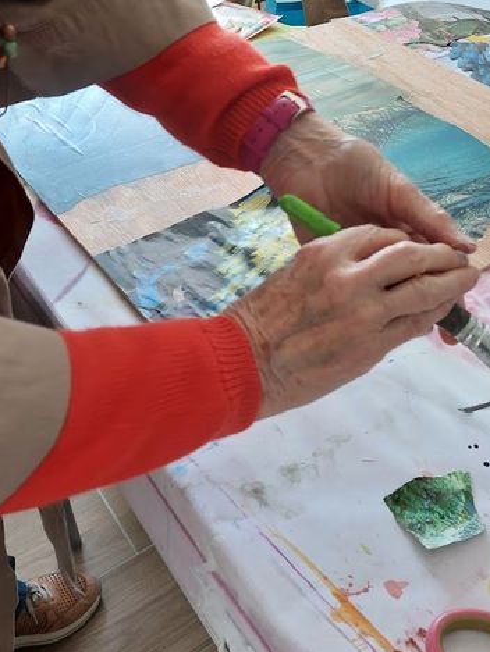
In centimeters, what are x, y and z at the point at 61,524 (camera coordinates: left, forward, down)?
(24, 108, 26)

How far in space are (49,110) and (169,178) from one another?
9.5 inches

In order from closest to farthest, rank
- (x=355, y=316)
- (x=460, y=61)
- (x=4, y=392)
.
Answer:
(x=4, y=392), (x=355, y=316), (x=460, y=61)

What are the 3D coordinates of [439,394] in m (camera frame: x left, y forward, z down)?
(-0.16, 0.63, 0.05)

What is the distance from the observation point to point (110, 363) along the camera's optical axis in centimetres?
43

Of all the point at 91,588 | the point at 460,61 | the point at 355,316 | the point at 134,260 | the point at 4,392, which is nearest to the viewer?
the point at 4,392

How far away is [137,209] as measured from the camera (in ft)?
2.70

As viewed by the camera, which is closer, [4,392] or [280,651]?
[4,392]

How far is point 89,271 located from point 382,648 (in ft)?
1.42

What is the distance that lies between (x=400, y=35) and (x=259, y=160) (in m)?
0.57

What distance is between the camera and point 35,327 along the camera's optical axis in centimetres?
43

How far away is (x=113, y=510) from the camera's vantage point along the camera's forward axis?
145cm

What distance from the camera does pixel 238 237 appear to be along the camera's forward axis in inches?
30.8

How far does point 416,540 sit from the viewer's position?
0.53m

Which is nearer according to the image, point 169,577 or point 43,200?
point 43,200

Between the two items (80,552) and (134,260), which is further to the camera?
(80,552)

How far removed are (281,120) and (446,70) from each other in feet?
1.55

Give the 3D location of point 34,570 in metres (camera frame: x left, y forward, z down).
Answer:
(0.35, 1.35, 0.40)

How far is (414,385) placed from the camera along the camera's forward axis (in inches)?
25.0

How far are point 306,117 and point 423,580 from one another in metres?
0.38

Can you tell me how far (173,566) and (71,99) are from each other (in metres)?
0.63

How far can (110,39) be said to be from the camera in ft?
2.15

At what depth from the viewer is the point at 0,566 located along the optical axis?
70cm
